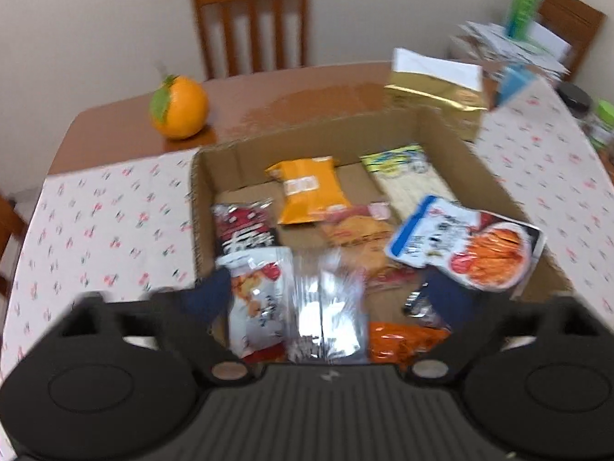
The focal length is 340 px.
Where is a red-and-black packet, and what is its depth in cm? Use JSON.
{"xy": [244, 229], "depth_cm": 28.0}
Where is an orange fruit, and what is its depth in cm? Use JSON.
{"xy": [178, 106], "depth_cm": 37.2}
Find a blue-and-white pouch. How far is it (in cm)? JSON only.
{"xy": [466, 243], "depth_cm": 24.2}
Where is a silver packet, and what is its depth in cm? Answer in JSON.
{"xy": [328, 312], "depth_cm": 21.7}
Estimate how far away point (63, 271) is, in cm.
26.8
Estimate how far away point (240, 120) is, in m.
0.44
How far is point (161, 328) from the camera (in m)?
0.07
